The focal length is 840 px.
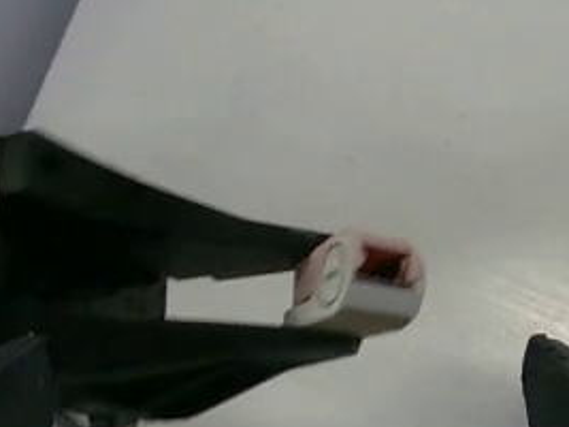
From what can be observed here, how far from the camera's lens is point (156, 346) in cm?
25.8

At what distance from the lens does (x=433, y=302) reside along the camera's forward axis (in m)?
0.431

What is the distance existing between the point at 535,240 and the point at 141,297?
199mm

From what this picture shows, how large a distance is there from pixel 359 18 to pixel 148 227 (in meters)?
0.312

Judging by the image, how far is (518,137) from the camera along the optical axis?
0.428 metres

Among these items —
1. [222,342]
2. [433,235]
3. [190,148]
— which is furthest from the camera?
[190,148]

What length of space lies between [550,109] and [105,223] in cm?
25.1

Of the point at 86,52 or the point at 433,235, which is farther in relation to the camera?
the point at 86,52

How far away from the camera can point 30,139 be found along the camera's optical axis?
0.255 metres

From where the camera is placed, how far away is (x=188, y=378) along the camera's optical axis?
0.277 m

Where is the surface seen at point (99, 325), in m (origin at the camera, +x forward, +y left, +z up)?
(0.253, 0.056, -0.034)

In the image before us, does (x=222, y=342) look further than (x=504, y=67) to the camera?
No

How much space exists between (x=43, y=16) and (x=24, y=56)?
0.046m

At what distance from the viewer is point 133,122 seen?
688 millimetres

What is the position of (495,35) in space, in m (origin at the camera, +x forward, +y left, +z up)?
(0.459, -0.116, 0.098)

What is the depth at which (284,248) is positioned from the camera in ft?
0.932

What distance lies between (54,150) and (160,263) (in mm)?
57

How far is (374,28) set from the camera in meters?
0.527

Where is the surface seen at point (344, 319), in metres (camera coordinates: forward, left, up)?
(0.253, -0.018, -0.032)

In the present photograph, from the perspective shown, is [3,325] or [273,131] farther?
[273,131]

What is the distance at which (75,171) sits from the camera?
10.37 inches

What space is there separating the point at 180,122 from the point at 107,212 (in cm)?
38.3

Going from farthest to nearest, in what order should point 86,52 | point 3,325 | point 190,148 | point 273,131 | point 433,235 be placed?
1. point 86,52
2. point 190,148
3. point 273,131
4. point 433,235
5. point 3,325
